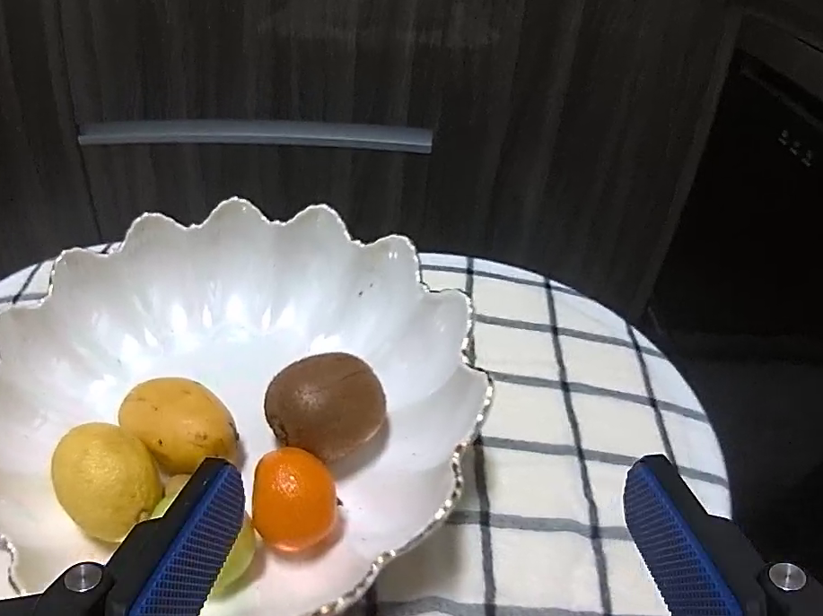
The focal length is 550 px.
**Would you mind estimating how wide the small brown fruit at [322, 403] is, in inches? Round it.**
about 2 inches

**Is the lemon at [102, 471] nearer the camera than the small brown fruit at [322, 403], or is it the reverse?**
the lemon

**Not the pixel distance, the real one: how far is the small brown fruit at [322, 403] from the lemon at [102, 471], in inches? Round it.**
about 4 inches

